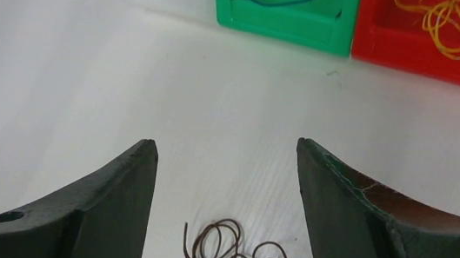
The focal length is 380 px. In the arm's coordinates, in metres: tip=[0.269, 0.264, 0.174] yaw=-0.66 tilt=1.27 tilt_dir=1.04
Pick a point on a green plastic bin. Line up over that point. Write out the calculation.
Green plastic bin: at (313, 23)
Spot straight below the gripper: (305, 192)
Gap right in the picture ≈ 0.024 m
Gap up in the picture ≈ 0.120 m
Picture right, in the arm's axes = (cos(yaw), sin(yaw)) = (cos(-0.66), sin(-0.66)) = (0.790, -0.613)
Picture up, in the arm's axes = (-sin(yaw), cos(yaw)) = (0.613, 0.790)
Move = gap right × picture right + gap up × picture up = 0.024 × (0.790, -0.613) + 0.120 × (0.613, 0.790) = (0.093, 0.080) m
Goal = tip + move = (0.269, 0.264) + (0.093, 0.080) = (0.362, 0.344) m
Distance to move = √(0.093² + 0.080²) = 0.123 m
Lined up to begin with (within 0.02 m)? 0.123 ≥ 0.02, so no
